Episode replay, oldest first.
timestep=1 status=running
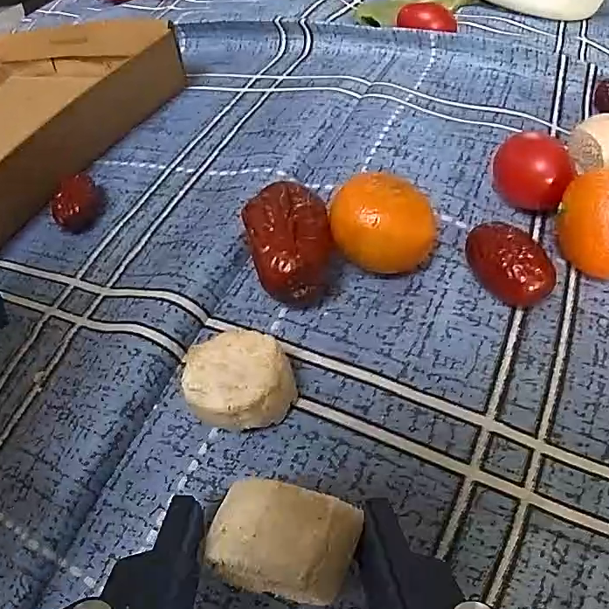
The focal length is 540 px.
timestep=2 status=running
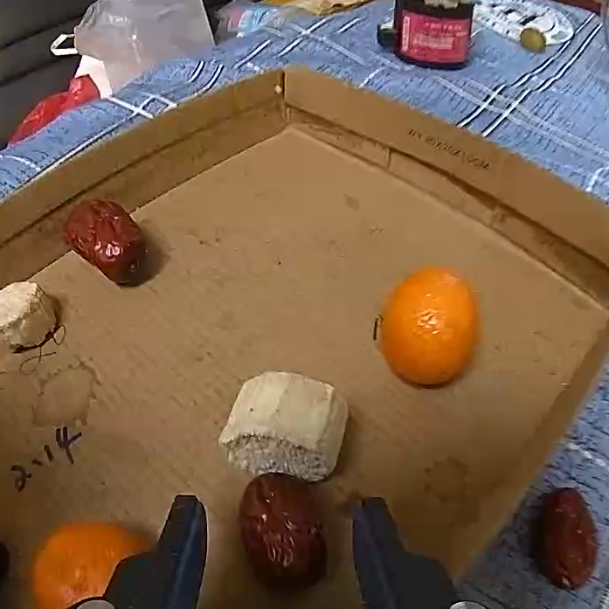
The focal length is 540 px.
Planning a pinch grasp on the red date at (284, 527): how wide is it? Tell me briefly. The estimated width of the red date at (284, 527) is 2.2 centimeters.
